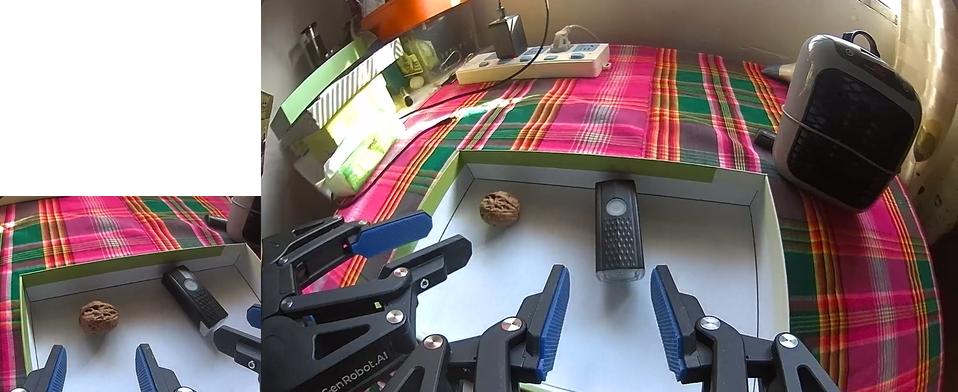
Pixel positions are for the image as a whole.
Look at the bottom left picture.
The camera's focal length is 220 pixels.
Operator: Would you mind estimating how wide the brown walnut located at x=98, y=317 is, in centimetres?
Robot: 3.0
